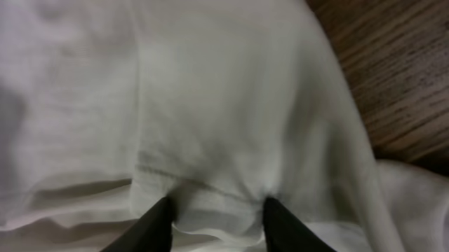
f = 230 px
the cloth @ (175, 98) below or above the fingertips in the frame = above
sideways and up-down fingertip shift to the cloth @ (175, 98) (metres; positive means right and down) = -0.017, -0.046
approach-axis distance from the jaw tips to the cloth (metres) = 0.006
